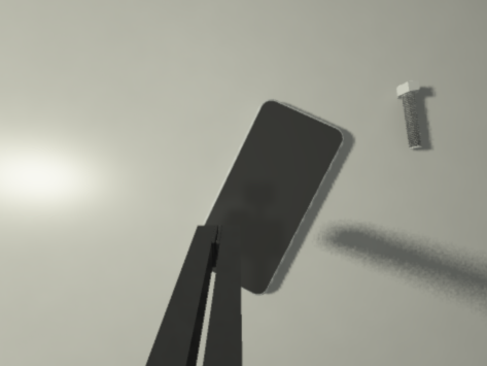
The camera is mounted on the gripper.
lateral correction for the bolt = right
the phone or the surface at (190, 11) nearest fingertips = phone
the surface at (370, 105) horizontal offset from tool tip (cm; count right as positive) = +11.7
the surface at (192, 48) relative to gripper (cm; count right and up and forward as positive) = (-2.9, +11.8, +11.0)
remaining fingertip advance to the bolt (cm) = 6.4
